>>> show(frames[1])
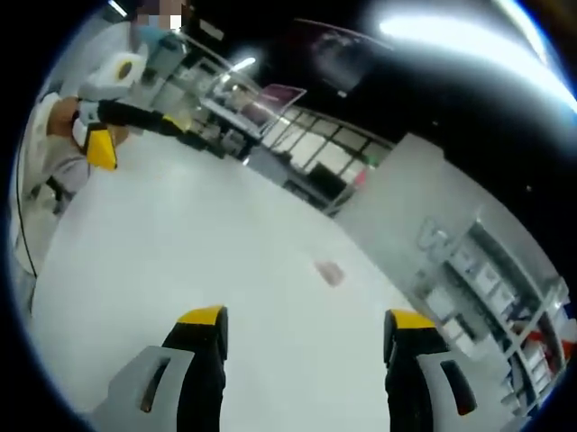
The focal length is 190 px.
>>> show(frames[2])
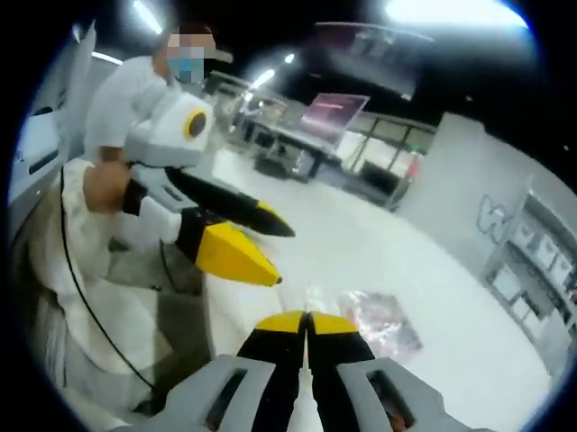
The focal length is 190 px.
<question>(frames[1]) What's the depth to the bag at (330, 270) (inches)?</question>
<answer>18.6 inches.</answer>
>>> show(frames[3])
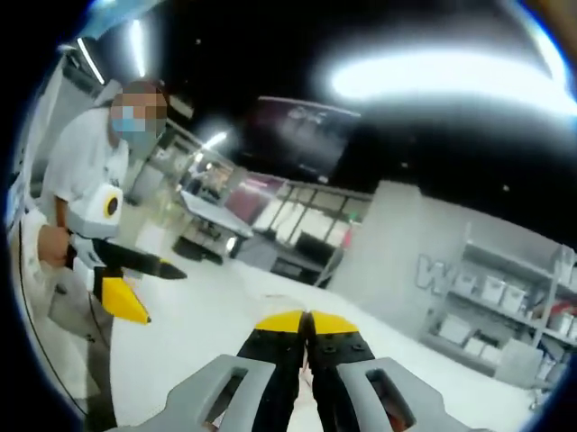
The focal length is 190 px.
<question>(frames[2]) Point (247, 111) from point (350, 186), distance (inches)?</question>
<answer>139.0 inches.</answer>
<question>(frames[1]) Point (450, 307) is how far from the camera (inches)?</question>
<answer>60.7 inches.</answer>
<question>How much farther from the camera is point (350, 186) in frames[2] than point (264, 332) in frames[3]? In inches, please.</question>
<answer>93.4 inches.</answer>
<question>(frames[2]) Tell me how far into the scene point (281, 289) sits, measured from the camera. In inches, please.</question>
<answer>6.3 inches.</answer>
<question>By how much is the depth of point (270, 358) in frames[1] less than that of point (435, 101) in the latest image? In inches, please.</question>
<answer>58.8 inches.</answer>
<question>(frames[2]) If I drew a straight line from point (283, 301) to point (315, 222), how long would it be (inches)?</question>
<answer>8.1 inches.</answer>
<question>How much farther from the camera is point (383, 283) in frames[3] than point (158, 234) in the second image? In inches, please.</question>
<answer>97.0 inches.</answer>
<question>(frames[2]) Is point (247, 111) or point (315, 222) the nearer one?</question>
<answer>Point (315, 222).</answer>
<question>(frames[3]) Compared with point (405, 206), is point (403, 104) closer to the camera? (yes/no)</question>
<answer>Yes.</answer>
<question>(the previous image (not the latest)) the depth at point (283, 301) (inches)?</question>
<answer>5.8 inches.</answer>
